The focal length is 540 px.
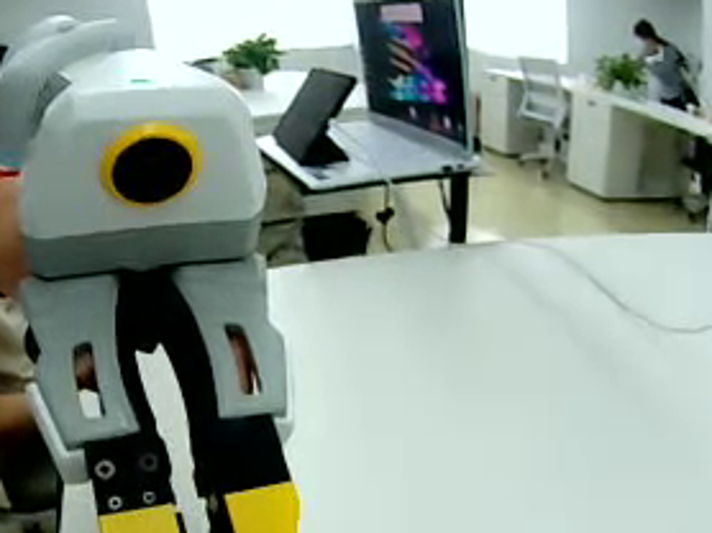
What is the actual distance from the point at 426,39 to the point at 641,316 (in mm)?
465

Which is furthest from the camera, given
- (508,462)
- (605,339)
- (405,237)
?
(405,237)

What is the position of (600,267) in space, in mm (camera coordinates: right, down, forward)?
(344, -15, 713)

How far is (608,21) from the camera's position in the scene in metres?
4.333

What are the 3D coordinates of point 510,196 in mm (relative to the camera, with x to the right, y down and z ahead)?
(968, -462, 3288)

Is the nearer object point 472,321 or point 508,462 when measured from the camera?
point 508,462

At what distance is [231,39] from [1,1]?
71.11 inches

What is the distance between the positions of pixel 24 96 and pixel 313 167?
607 millimetres

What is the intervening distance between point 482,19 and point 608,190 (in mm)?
1812

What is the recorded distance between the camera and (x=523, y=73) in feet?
12.228

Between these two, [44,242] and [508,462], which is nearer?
[44,242]

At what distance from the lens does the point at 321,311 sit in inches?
22.82

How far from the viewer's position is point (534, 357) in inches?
20.06

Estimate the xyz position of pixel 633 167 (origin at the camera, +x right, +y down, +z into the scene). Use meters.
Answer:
(1.844, -0.726, 3.231)

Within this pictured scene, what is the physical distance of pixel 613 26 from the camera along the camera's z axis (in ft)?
14.294

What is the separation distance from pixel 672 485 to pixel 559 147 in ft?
12.320

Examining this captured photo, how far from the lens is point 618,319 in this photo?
0.589 metres

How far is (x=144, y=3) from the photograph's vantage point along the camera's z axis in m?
3.574

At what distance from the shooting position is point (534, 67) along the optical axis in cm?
372.4

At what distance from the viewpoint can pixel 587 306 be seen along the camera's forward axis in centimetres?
61.0

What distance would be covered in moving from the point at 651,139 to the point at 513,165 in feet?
3.767

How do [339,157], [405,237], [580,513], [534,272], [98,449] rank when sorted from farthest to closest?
[405,237], [339,157], [534,272], [580,513], [98,449]

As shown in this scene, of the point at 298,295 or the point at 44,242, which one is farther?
the point at 298,295
